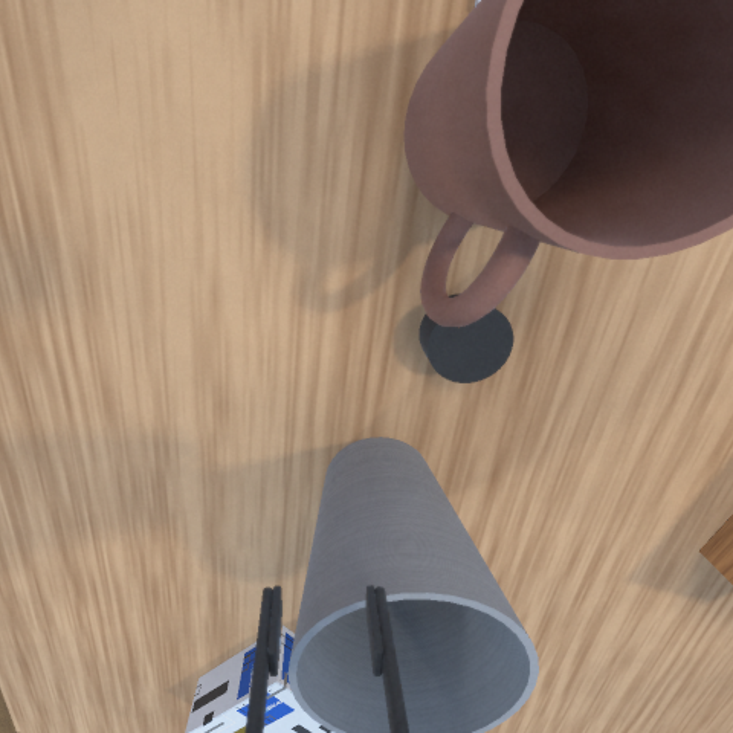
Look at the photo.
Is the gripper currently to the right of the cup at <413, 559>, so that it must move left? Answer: No
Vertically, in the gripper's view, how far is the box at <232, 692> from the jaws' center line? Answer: 224 millimeters down
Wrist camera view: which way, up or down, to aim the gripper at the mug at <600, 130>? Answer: Up
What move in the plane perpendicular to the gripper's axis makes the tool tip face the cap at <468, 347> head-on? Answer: 69 millimeters right; 35 millimeters up
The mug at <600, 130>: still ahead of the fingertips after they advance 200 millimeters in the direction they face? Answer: No
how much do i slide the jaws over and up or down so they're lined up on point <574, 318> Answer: 128 millimeters right; 44 millimeters up
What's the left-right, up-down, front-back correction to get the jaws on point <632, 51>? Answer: 103 millimeters right; 147 millimeters up; 90 millimeters forward
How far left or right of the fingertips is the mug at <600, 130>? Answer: 109 millimeters right
